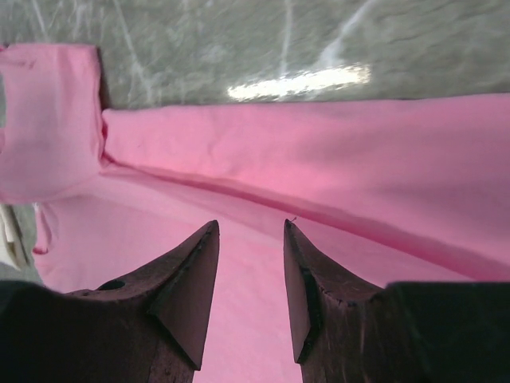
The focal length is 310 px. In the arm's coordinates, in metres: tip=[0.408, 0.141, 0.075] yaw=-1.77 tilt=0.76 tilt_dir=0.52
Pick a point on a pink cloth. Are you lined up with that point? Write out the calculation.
Pink cloth: at (395, 187)
Spot straight below the gripper: (304, 193)
Offset right in the image: about 0.052 m
Offset up in the image: about 0.014 m
Image right, in the arm's axes = (cos(yaw), sin(yaw)) = (cos(-1.77), sin(-1.77)) = (-0.198, -0.980)
Image up, in the arm's axes = (-sin(yaw), cos(yaw)) = (0.980, -0.198)
Move = offset right * image right + offset up * image up = 0.052 * (-0.198, -0.980) + 0.014 * (0.980, -0.198) = (0.003, -0.054) m
Goal = tip + move = (0.408, 0.141) + (0.003, -0.054) = (0.411, 0.087) m
Distance to move = sqrt(0.003^2 + (-0.054)^2) = 0.054 m
Lined up (within 0.02 m)? 0.054 >= 0.02, so no
